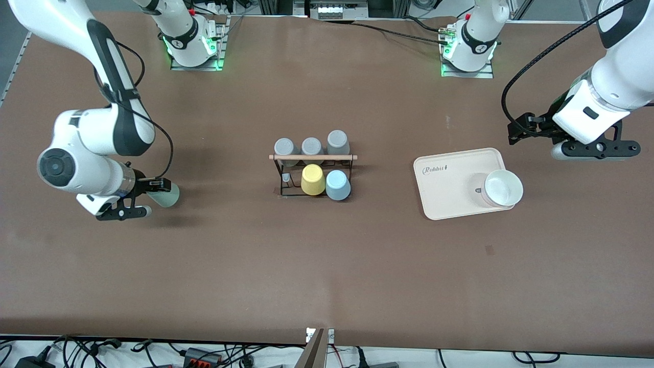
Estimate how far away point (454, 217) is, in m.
1.08
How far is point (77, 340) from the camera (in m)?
0.97
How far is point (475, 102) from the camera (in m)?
1.22
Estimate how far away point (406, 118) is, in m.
1.20
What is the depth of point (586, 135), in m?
0.49
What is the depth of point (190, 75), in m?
1.26
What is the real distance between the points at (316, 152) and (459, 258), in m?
0.55
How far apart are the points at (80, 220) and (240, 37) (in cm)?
86.8
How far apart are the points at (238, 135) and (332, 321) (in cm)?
69.4
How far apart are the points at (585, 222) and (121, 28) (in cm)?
183.2
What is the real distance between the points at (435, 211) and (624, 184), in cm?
65.6
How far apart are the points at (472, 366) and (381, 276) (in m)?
0.35
